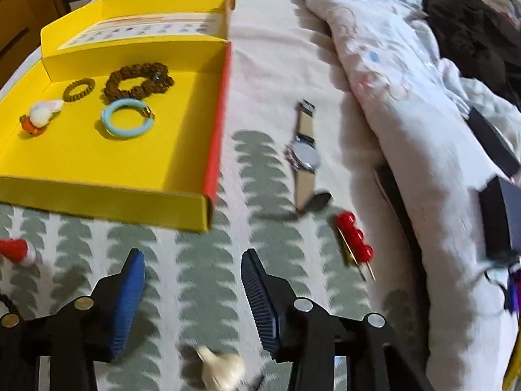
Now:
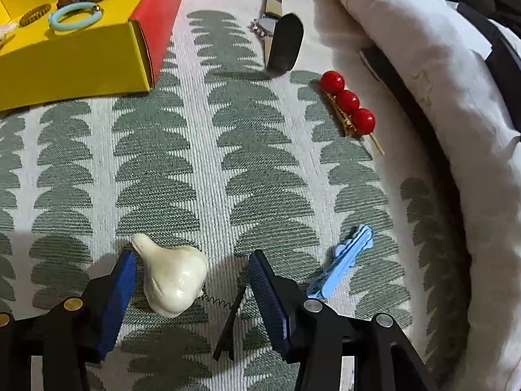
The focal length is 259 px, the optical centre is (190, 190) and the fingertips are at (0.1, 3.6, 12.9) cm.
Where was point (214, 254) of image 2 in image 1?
[247, 356]
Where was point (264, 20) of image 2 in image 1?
[297, 146]
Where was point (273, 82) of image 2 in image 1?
[300, 222]
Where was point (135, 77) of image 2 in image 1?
[197, 223]
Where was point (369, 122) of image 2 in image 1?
[368, 255]
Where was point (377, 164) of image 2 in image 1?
[368, 286]
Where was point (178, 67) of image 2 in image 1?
[227, 205]
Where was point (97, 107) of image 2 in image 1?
[161, 238]
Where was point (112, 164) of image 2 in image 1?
[175, 288]
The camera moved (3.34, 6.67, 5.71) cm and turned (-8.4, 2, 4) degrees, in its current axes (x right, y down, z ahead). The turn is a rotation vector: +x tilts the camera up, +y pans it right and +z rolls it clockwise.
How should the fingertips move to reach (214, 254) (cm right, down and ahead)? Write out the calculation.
In image 1: (247, 356)
Lens distortion: too large to triangulate
Depth ≈ 13.0 cm
Right of the camera = (x − centre x) × depth / focal length = (214 − 190) × 13.0 / 259 = 1.2 cm
Down from the camera = (y − centre y) × depth / focal length = (254 − 190) × 13.0 / 259 = 3.2 cm
From the fingertips = (right, down, depth) − fingertips = (1.2, 3.2, 13.0) − (0.1, 3.6, 12.9) = (1.1, -0.4, 0.1) cm
If I closed now, would that point be between the fingertips? yes
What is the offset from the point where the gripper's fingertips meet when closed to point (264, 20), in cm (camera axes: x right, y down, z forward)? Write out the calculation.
In image 1: (297, 146)
Lens distortion: too large to triangulate
Depth ≈ 20.0 cm
Right of the camera ≈ 7.0 cm
Down from the camera ≈ -16.2 cm
From the fingertips = (right, down, depth) − fingertips = (7.0, -16.2, 20.0) − (0.1, 3.6, 12.9) = (6.9, -19.8, 7.1) cm
If I closed now, would that point be between the fingertips? no
